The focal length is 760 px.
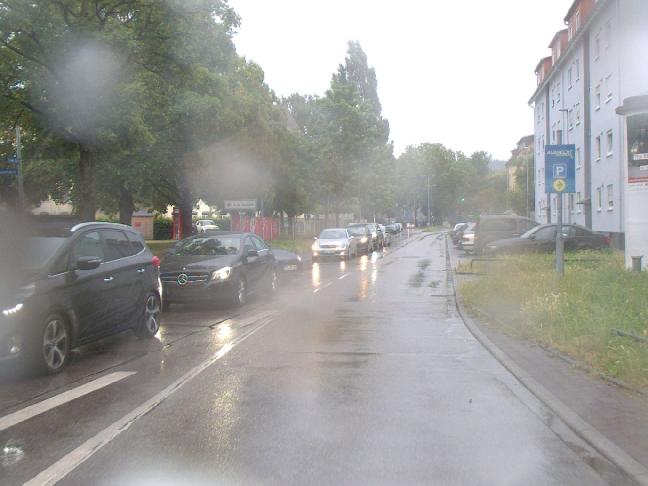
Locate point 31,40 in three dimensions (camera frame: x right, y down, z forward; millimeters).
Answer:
(-6259, -4136, 16337)

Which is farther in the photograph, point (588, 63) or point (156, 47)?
point (588, 63)

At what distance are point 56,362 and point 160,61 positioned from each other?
38.8 ft

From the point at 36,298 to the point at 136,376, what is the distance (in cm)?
130

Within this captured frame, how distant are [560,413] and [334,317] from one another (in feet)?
23.3

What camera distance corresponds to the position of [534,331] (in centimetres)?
1025

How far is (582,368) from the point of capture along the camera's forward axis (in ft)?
26.3

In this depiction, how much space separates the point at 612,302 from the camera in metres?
10.9

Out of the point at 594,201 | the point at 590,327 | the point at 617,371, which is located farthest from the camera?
the point at 594,201

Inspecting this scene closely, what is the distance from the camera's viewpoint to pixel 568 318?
9.61 m

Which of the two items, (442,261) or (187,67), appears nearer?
(187,67)

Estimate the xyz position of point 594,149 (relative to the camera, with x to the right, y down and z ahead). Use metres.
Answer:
(15.76, -5.20, 43.78)

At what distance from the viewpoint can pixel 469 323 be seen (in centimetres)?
1197

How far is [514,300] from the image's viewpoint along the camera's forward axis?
12.4 meters

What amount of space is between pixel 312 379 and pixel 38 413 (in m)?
2.62

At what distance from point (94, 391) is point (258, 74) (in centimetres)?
4978

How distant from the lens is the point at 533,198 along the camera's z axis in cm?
7683

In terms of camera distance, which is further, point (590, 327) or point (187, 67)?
point (187, 67)

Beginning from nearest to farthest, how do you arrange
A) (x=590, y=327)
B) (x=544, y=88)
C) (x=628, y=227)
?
(x=590, y=327), (x=628, y=227), (x=544, y=88)

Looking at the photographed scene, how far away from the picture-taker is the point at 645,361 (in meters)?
7.24

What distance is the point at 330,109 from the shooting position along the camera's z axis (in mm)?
54087

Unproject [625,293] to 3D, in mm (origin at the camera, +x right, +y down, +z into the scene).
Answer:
(4470, 709, 11182)

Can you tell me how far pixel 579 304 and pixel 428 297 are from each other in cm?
687
